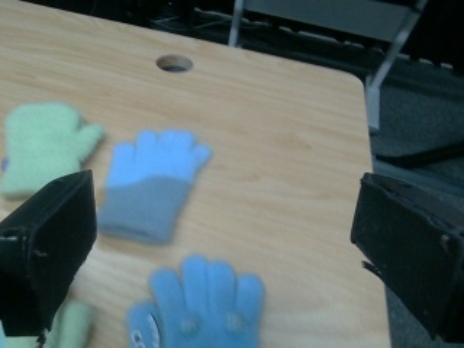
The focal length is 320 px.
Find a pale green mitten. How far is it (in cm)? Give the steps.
Pixel: (52, 141)
Endpoints: (6, 147), (87, 156)
Size in the image = sqrt((87 - 6)^2 + (156 - 147)^2) = 81 px
True size: about 6.9 cm
Distance from the camera = focal length * true size / size in the image = 320 * 6.9 / 81 = 27.3 cm
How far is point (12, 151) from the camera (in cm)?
26.8
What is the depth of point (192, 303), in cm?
19.9
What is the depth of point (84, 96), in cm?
35.9
